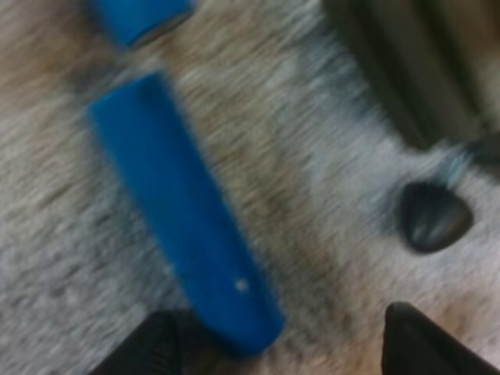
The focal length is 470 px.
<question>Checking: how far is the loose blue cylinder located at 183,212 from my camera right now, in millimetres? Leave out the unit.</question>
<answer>101</answer>
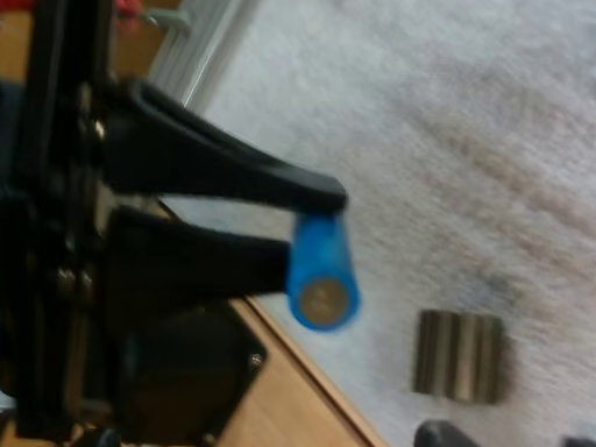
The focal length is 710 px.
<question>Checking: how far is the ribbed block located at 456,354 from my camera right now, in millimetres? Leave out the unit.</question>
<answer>330</answer>
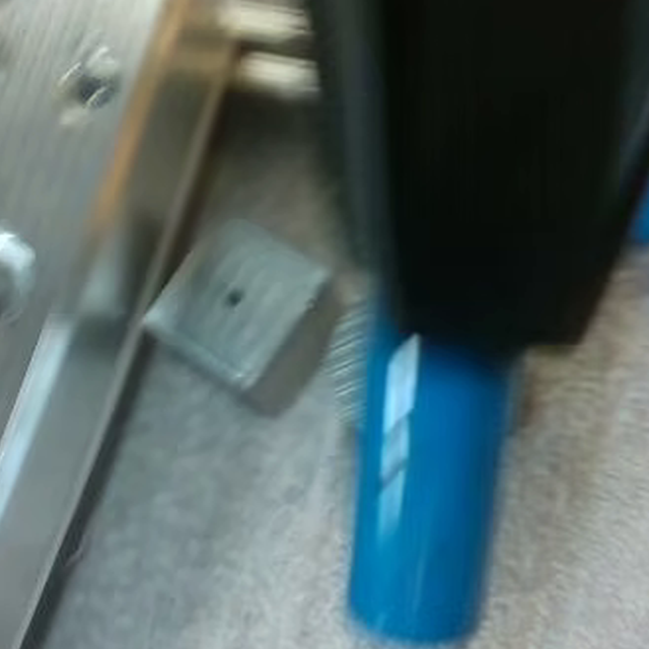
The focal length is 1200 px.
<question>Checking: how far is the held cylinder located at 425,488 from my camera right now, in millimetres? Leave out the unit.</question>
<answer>135</answer>
